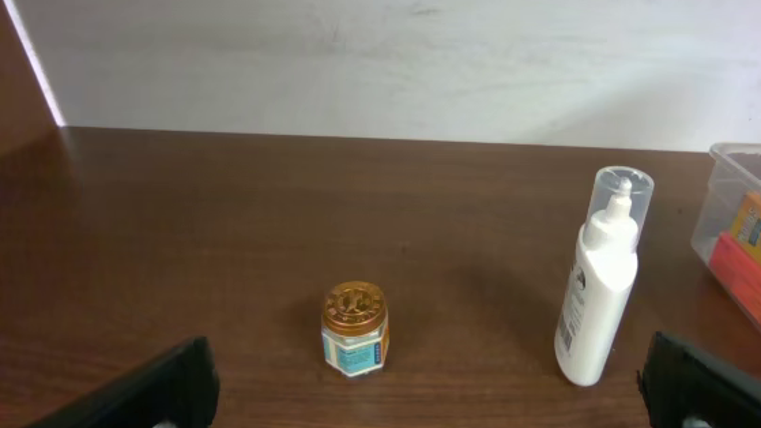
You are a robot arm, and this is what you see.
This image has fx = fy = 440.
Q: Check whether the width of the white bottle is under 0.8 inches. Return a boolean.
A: False
